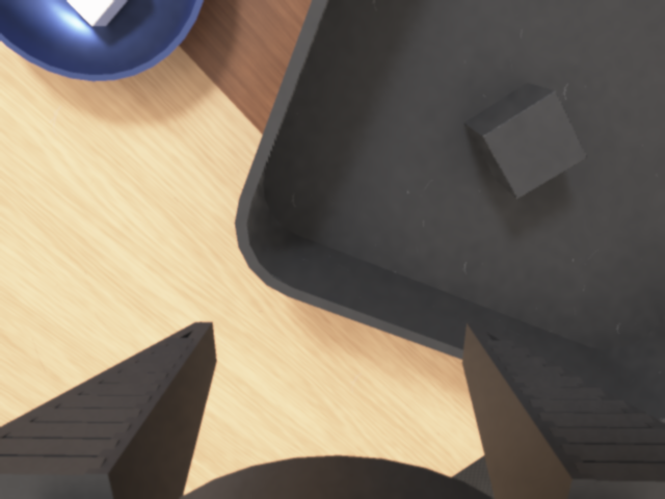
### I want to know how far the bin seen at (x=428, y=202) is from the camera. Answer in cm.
Its depth is about 31.4 cm.

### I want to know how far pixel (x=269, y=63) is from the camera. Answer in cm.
Its depth is about 28.5 cm.

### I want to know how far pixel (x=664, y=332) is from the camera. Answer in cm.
Its depth is about 34.2 cm.

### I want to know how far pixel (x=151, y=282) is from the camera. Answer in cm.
Its depth is about 33.6 cm.

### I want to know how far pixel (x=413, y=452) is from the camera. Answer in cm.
Its depth is about 39.4 cm.

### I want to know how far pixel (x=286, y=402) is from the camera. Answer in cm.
Its depth is about 37.4 cm.

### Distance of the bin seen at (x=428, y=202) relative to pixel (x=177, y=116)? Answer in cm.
They're about 15.3 cm apart.

